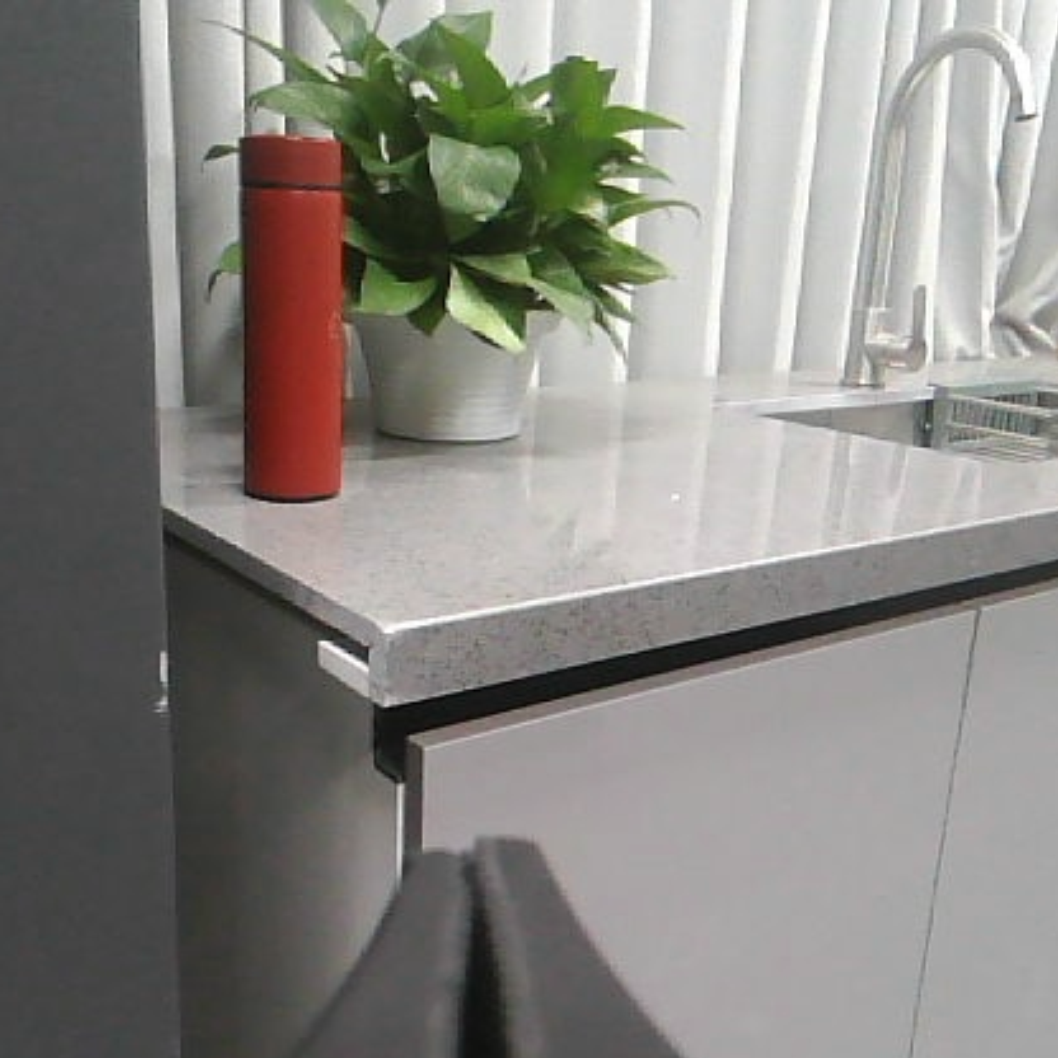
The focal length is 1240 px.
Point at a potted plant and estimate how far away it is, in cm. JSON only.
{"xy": [492, 192], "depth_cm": 91.6}
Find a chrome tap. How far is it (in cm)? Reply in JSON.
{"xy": [876, 349], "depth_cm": 153.5}
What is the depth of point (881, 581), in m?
0.823
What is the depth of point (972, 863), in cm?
97.9
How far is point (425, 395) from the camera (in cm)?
106.5
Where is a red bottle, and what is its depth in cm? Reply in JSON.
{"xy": [288, 171], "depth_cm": 76.9}
